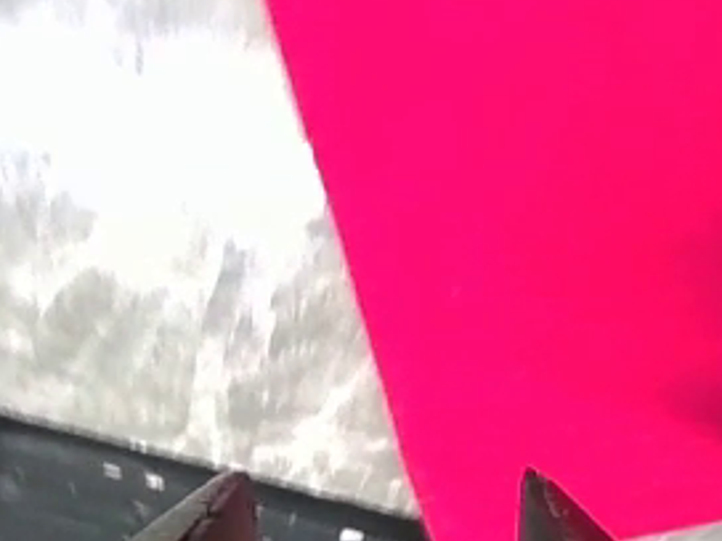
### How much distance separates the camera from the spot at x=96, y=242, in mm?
253

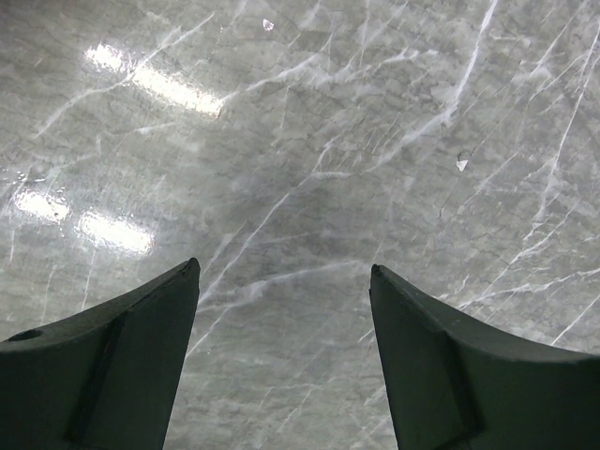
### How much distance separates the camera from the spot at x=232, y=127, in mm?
243

